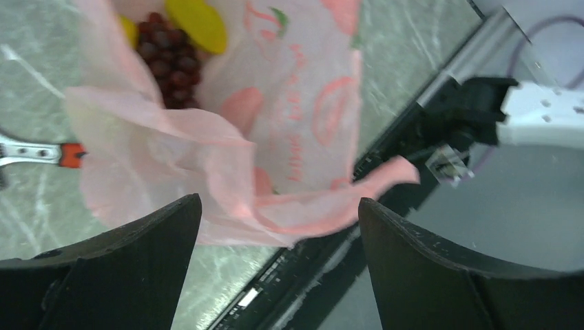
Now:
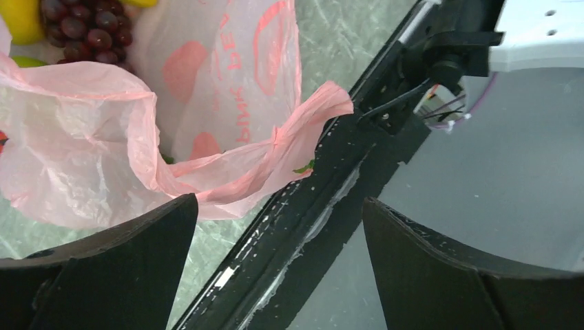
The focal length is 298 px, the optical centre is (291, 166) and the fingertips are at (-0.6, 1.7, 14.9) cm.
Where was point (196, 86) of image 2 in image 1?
[254, 126]
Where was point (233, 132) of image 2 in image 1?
[284, 171]
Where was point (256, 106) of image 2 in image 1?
[310, 153]
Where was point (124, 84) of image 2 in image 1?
[226, 131]
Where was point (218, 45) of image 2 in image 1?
[282, 98]
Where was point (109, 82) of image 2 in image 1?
[214, 127]
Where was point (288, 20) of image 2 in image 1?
[352, 92]
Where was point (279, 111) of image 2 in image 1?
[332, 160]
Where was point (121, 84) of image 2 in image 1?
[224, 130]
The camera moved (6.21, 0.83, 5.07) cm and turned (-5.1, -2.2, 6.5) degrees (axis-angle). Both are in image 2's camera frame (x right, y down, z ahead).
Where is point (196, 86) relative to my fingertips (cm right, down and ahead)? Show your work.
Same point in image 1: (254, 126)
Lens distortion: small
Without the rotation = (254, 126) rotated by (5.1, 2.2, -6.5) degrees = (259, 103)
Shift in x = 259 - 196 = 63 px
Pixels from centre = 259 - 291 = -32 px
Depth = (focal length · move right - pixels from centre · move ahead) / shift = (298 · 6.21 - (-32) · 5.07) / 63 = (1850.58 - (-162.24)) / 63 = 2012.82 / 63 = 31.9 cm
Right of the camera = (x - centre x) · depth / focal length = (196 - 291) · 31.9 / 298 = -10.2 cm
Down from the camera = (y - centre y) · depth / focal length = (86 - 166) · 31.9 / 298 = -8.6 cm
From the fingertips = (right, down, depth) - fingertips = (-10.2, -8.6, 31.9) - (-0.6, 1.7, 14.9) = (-9.6, -10.3, 17.0) cm
Between the fingers? no
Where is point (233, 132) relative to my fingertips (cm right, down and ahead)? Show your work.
Same point in image 1: (284, 171)
Lens distortion: small
Without the rotation = (284, 171) rotated by (5.1, 2.2, -6.5) degrees = (295, 145)
Shift in x = 295 - 233 = 62 px
Pixels from centre = 295 - 291 = 4 px
Depth = (focal length · move right - pixels from centre · move ahead) / shift = (298 · 6.21 - 4 · 5.07) / 62 = (1850.58 - 20.28) / 62 = 1830.3 / 62 = 29.5 cm
Right of the camera = (x - centre x) · depth / focal length = (233 - 291) · 29.5 / 298 = -5.7 cm
Down from the camera = (y - centre y) · depth / focal length = (132 - 166) · 29.5 / 298 = -3.4 cm
From the fingertips = (right, down, depth) - fingertips = (-5.7, -3.4, 29.5) - (-0.6, 1.7, 14.9) = (-5.1, -5.1, 14.6) cm
Between the fingers? no
